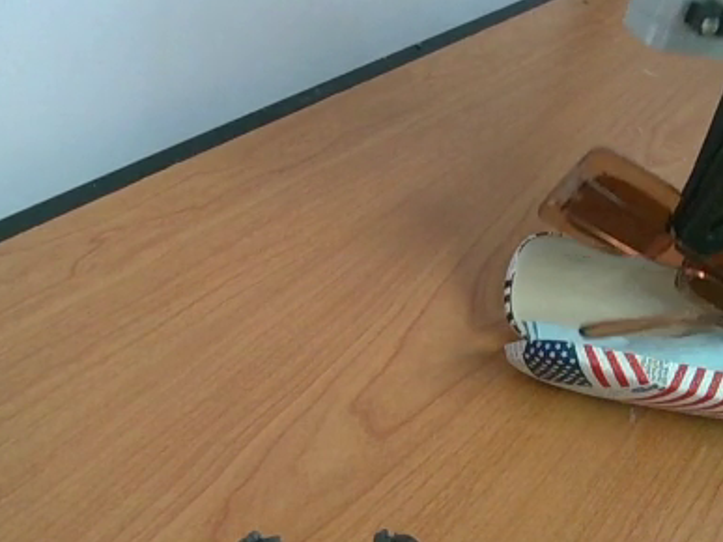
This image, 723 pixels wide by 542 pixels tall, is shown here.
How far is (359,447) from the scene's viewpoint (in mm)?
317

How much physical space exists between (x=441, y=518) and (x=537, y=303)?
4.98 inches

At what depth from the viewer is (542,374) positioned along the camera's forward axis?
33.9 cm

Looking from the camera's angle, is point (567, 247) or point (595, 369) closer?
point (595, 369)

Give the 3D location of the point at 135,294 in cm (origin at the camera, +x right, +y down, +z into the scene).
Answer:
(-11.2, 1.2, 35.6)

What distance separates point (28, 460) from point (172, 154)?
24.7 centimetres

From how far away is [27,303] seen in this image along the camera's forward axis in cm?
33.8

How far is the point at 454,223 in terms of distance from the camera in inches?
17.68

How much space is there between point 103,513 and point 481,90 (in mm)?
429

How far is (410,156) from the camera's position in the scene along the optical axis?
1.618 feet

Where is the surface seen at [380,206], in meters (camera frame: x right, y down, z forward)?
(0.011, -0.038, 0.447)

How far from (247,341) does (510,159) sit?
0.252 meters

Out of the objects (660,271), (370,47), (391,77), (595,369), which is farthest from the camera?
(370,47)

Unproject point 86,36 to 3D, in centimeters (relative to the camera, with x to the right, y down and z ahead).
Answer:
(-14.6, -12.4, 38.5)

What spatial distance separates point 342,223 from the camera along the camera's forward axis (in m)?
0.428

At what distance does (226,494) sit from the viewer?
0.288 metres

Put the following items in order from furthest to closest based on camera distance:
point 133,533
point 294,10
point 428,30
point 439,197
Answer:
point 428,30
point 294,10
point 439,197
point 133,533

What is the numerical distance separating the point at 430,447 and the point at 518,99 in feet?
1.120

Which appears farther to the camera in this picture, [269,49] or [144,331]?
[269,49]

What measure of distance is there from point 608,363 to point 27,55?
31.6 cm

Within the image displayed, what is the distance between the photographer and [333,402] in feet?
1.091

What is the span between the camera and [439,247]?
42.9cm

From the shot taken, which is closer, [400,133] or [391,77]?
[400,133]
